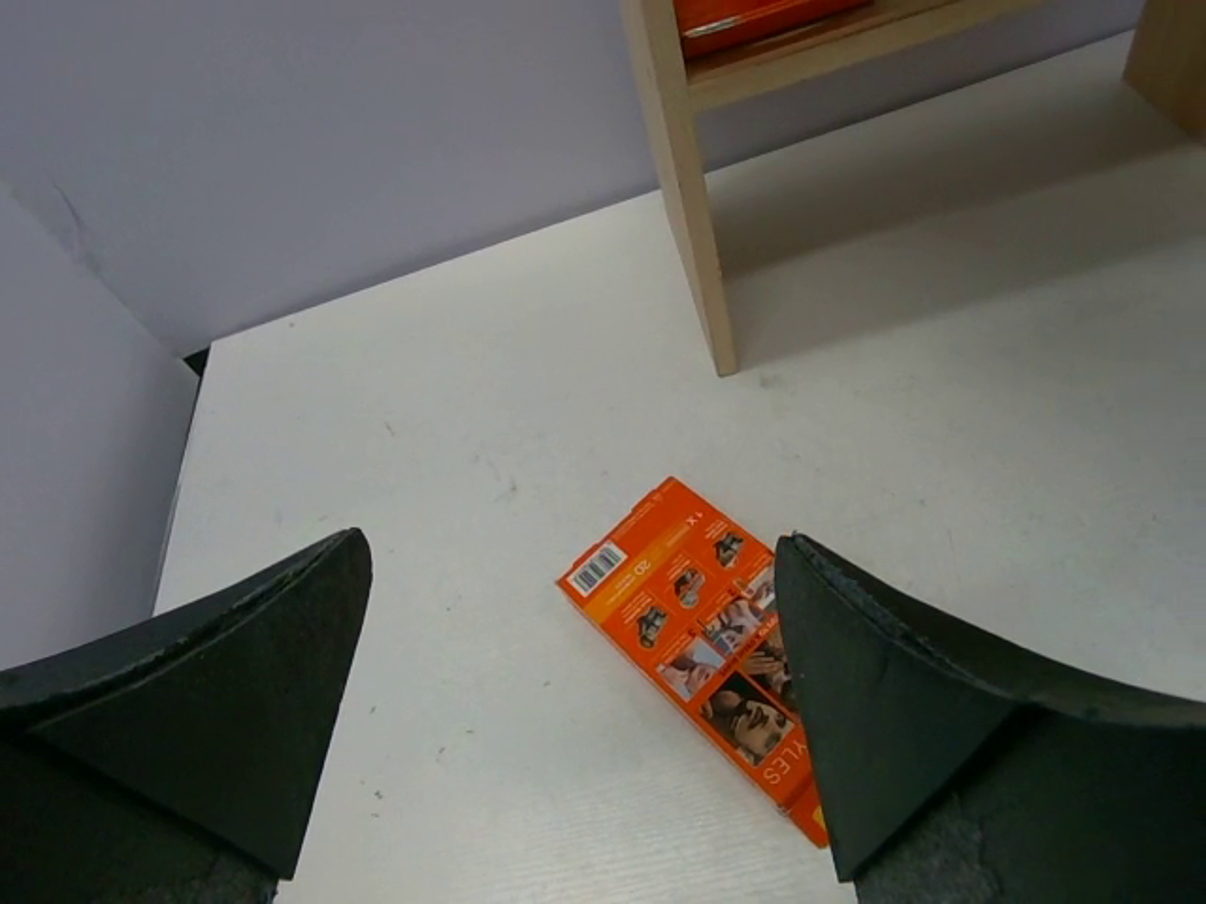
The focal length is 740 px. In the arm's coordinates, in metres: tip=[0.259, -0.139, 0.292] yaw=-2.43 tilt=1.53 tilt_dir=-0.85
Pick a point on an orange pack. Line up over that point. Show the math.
Orange pack: at (675, 584)
Spot straight below the gripper: (729, 825)
Error right in the picture ≈ -0.017 m
Error up in the picture ≈ 0.121 m
Picture right, in the arm's axes = (cos(yaw), sin(yaw)) = (cos(-2.43), sin(-2.43)) = (-0.757, -0.653)
Picture up, in the arm's axes = (-sin(yaw), cos(yaw)) = (0.653, -0.757)
Move = error right * picture right + error up * picture up = -0.017 * (-0.757, -0.653) + 0.121 * (0.653, -0.757) = (0.092, -0.080) m
Goal = tip + move = (0.259, -0.139) + (0.092, -0.080) = (0.351, -0.219) m
Distance to move = sqrt(0.092^2 + (-0.080)^2) = 0.122 m
Lined up before the move (within 0.02 m)? 0.122 >= 0.02, so no
